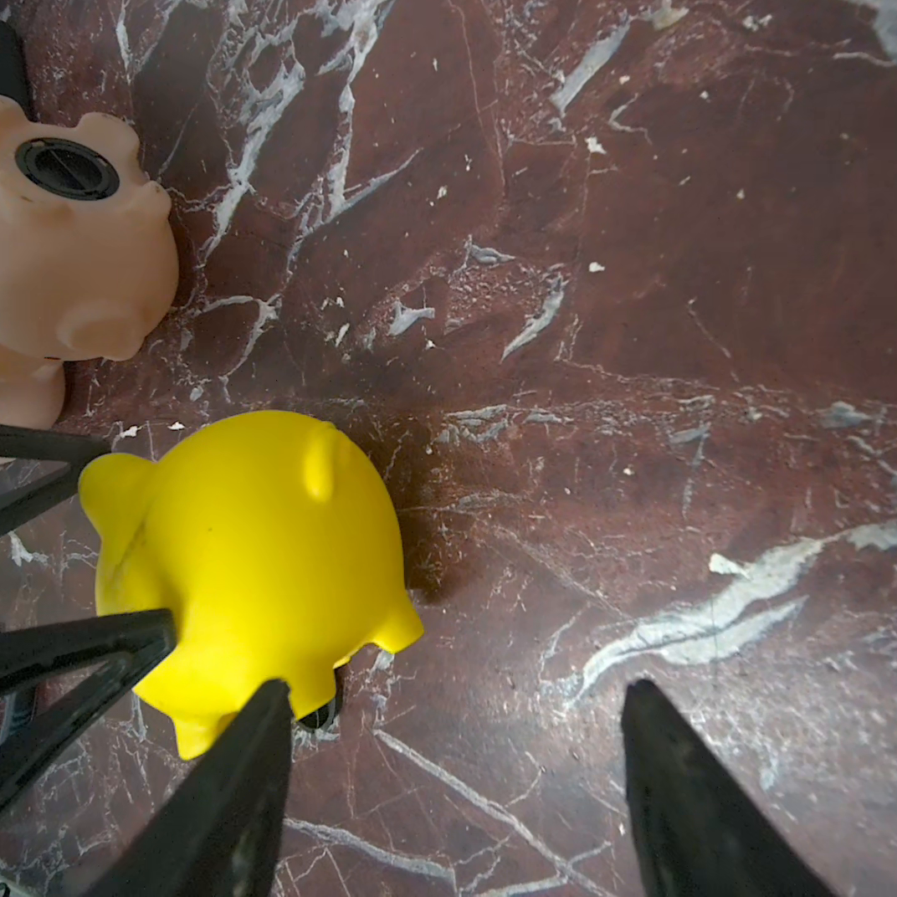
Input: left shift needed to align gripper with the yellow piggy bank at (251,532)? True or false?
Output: True.
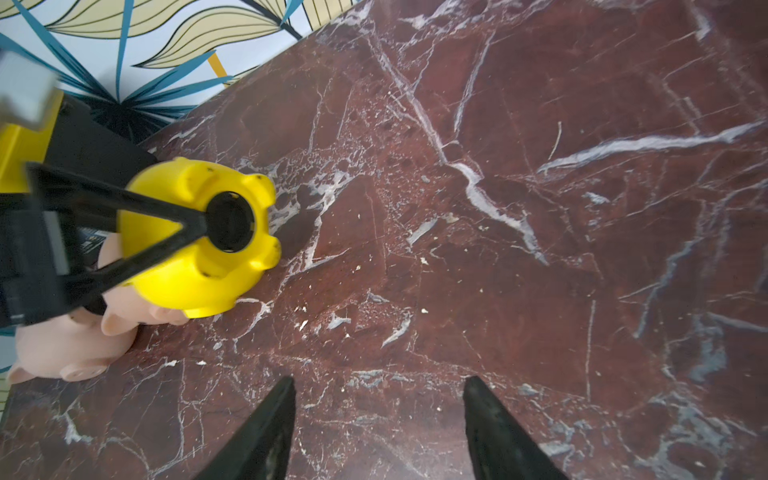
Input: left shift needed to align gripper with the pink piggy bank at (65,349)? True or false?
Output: True.
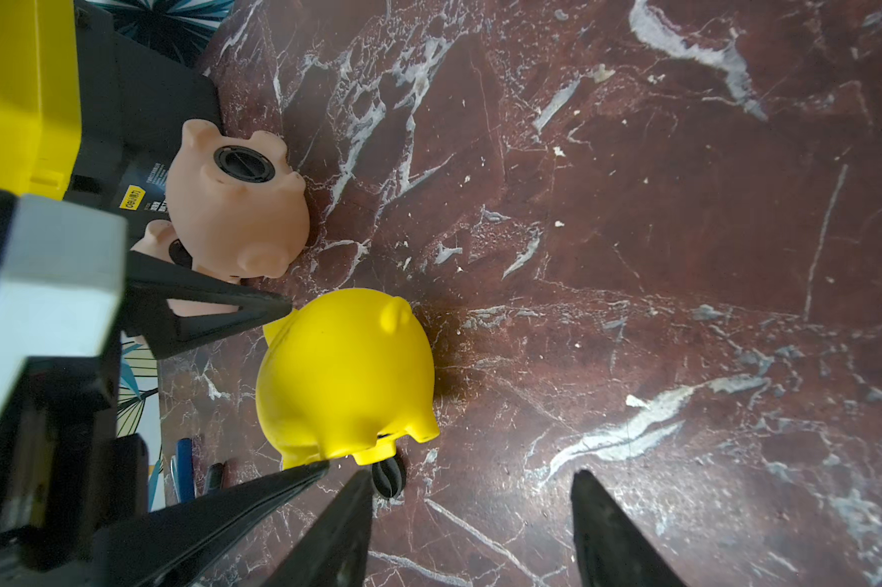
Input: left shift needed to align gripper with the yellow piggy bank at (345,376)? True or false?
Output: True.
